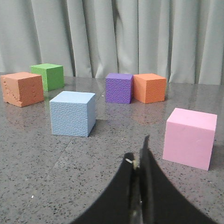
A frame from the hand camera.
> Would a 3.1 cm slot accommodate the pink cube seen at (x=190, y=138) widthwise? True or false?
false
